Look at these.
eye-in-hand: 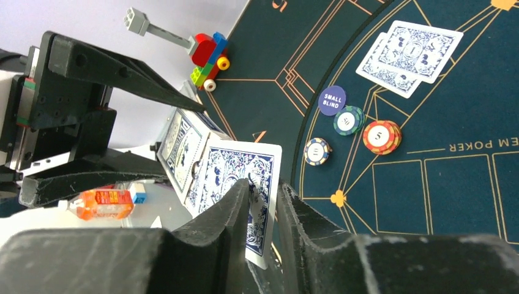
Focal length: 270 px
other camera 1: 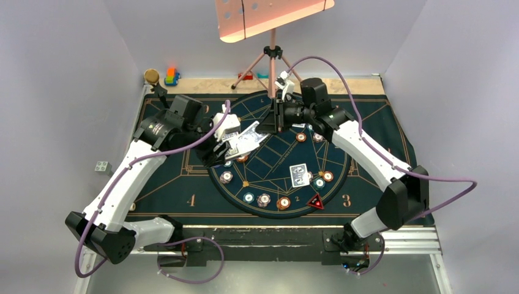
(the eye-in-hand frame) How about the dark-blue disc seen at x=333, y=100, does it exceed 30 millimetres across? yes
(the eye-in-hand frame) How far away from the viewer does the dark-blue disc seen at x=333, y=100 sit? about 409 millimetres
